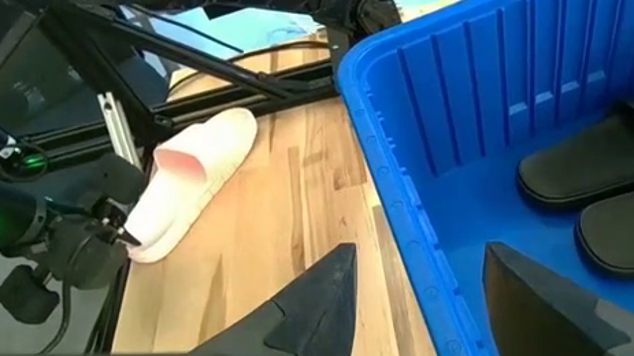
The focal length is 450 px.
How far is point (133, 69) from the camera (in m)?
0.65
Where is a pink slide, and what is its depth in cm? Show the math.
Position in the image: (200, 156)
Endpoints: (153, 156), (209, 200)
Size in the image = sqrt((209 - 153)^2 + (200 - 156)^2) = 71 px
Physical size ≈ 9.7 cm
Distance from the camera = focal length * physical size / size in the image = 450 * 9.7 / 71 = 61.5 cm
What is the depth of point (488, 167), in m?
0.52
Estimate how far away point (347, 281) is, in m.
0.09
